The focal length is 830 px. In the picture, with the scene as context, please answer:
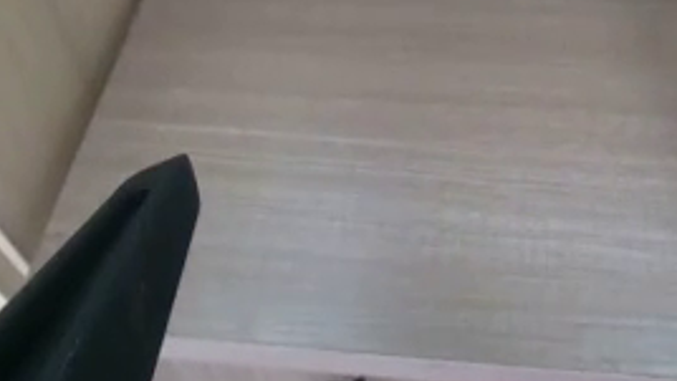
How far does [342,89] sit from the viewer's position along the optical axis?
48.5 cm

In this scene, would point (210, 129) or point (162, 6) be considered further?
point (162, 6)

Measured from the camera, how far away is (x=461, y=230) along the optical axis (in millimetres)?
422

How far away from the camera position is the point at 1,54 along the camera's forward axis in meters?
0.431

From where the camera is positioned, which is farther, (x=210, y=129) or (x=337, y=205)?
(x=210, y=129)

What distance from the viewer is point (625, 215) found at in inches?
16.46

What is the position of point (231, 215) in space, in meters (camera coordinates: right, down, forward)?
(-0.054, 0.014, 0.442)

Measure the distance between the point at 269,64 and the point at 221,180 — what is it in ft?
0.279

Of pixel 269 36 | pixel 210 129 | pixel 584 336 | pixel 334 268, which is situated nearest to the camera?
pixel 584 336

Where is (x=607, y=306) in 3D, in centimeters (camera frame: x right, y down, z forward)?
(13.1, 5.6, 38.9)

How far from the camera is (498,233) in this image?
41.9cm

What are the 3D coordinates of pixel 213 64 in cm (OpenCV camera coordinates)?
(-7.1, -7.3, 50.4)

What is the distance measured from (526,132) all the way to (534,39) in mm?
73

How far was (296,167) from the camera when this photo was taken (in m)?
0.455

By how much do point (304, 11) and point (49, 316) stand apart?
440mm

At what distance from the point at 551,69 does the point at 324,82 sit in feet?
0.435

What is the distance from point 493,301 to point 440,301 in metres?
0.026

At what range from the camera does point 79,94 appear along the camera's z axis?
500 millimetres

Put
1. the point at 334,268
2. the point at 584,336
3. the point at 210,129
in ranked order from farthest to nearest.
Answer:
1. the point at 210,129
2. the point at 334,268
3. the point at 584,336

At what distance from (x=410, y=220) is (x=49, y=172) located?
0.200m

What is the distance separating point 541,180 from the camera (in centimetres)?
43.6

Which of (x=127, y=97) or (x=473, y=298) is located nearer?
(x=473, y=298)

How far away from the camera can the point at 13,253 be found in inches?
17.94
